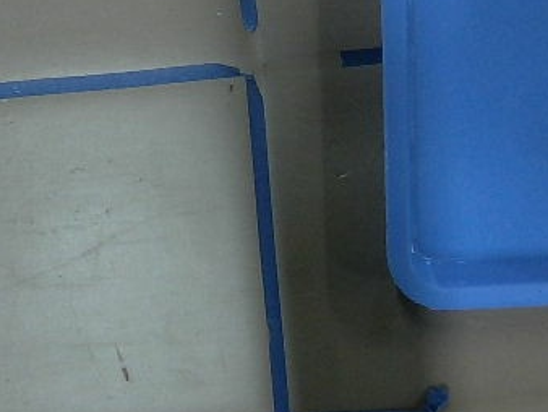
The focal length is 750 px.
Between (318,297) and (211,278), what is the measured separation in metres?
0.07

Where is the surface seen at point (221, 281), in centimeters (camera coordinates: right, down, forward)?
(-3.5, 4.9, 49.7)

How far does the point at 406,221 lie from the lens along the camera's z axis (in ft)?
1.52

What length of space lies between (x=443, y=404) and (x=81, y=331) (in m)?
0.25

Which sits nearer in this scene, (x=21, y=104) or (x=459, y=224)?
(x=21, y=104)

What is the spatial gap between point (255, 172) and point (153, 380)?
0.16 meters

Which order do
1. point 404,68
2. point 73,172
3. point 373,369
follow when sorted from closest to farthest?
point 404,68
point 73,172
point 373,369

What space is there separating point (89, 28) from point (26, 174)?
102 mm

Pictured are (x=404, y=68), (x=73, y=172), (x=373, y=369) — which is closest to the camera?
(x=404, y=68)

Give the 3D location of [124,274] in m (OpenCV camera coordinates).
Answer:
(-0.099, 0.045, 0.492)

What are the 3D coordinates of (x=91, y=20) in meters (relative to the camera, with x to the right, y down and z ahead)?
(-0.114, -0.116, 0.460)

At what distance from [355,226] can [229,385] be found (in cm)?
13.7

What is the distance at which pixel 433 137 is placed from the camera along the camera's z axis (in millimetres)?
486

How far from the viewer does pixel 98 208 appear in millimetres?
483

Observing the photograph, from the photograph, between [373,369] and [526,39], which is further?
[373,369]

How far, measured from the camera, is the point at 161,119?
0.47 m

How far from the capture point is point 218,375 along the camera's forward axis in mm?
509

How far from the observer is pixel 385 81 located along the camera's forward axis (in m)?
0.45

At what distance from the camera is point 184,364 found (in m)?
0.51

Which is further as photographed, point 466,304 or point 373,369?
point 373,369

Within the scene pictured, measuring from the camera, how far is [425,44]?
474 millimetres

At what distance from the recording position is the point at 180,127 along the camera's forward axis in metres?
0.48

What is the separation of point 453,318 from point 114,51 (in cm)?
28.2
